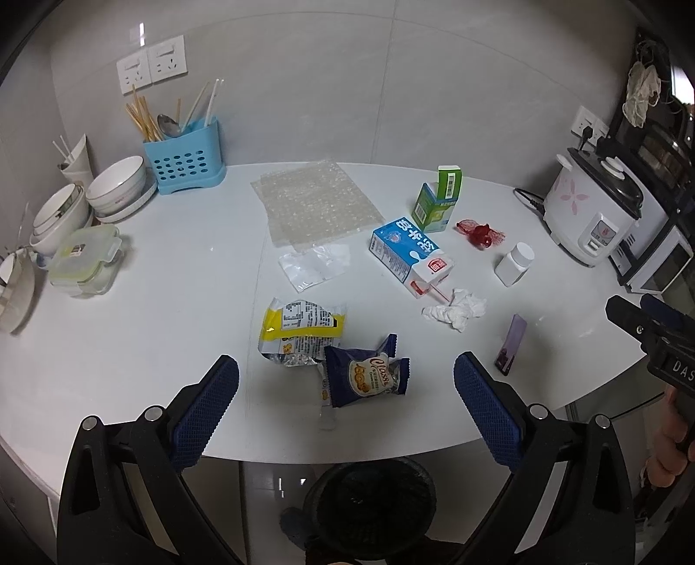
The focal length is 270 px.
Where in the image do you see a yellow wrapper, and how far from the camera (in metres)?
(300, 332), 0.288 metres

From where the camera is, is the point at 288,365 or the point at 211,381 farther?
the point at 288,365

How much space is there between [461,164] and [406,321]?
1.442ft

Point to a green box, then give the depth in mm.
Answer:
(437, 204), 379 mm

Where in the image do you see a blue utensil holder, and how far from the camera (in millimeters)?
[185, 158], 401 millimeters

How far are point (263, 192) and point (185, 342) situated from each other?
30.0 cm

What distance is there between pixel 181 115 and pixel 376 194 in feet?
1.43

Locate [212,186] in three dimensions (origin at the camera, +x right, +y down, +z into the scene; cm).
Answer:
(-26.8, -20.1, 46.6)

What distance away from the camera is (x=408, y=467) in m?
0.49

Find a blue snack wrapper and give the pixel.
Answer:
[367,377]

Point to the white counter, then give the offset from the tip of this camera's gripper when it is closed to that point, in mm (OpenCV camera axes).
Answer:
(152, 313), offset (-268, 4, 169)

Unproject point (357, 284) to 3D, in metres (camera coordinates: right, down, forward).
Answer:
(0.016, -0.003, 0.359)

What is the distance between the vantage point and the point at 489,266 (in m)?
0.41

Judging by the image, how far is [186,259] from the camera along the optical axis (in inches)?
14.11

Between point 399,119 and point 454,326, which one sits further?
point 399,119

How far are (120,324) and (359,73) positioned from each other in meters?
0.57

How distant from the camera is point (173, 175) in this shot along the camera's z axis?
0.43 meters

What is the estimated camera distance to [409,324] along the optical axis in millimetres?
330

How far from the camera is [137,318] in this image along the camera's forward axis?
292mm

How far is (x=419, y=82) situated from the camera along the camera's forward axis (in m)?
0.39

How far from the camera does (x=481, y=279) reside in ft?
1.27

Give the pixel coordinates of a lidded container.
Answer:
(85, 260)

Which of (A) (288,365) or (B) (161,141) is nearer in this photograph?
(A) (288,365)
